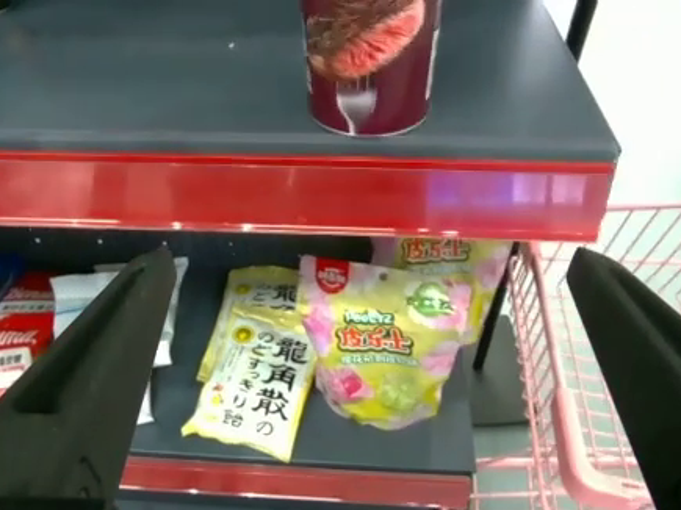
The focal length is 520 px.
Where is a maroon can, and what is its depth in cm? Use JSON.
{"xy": [371, 38], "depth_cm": 22.2}
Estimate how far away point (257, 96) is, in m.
0.292
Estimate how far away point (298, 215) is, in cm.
26.6
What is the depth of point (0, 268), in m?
0.764
